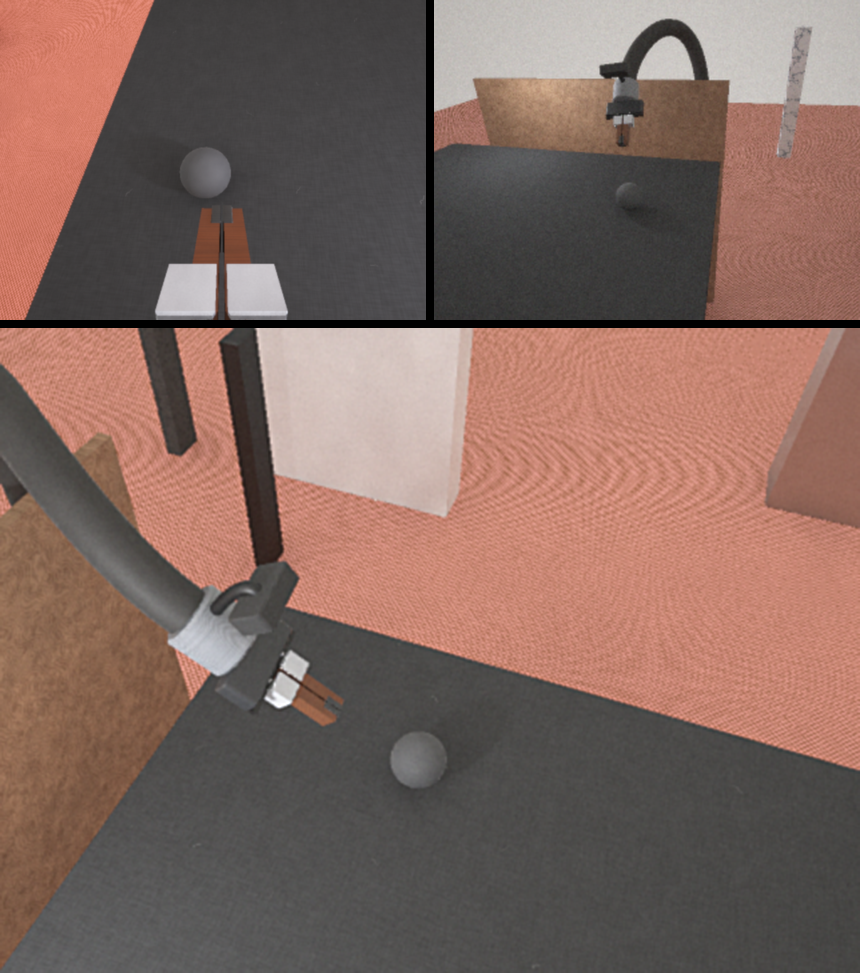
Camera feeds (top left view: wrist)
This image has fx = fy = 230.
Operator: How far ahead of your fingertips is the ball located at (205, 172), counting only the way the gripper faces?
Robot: 10.3 centimeters.
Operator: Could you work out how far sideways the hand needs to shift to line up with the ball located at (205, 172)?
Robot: Left: 2.0 centimeters.
